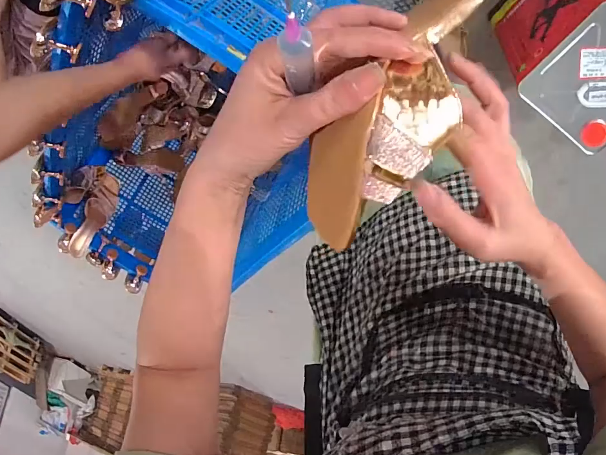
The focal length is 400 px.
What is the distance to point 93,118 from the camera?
0.882 metres

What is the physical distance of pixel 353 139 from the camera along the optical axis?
0.209 metres

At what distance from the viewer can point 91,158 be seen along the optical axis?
1088 mm

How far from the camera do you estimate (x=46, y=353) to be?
6.785 m

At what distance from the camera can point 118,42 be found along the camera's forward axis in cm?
71.7

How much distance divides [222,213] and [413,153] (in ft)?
0.438

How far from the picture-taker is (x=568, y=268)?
260 mm

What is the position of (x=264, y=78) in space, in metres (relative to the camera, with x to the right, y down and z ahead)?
(-0.023, -0.082, 0.209)

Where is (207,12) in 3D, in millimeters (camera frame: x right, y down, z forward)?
(-147, -298, 491)

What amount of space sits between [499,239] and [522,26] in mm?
581

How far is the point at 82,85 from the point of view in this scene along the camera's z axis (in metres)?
0.441

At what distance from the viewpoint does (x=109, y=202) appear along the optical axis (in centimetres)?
105.5

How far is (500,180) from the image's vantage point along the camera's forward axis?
0.753ft

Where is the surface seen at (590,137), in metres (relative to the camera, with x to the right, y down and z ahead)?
(0.521, -0.164, 0.572)

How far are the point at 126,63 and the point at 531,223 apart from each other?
530 mm
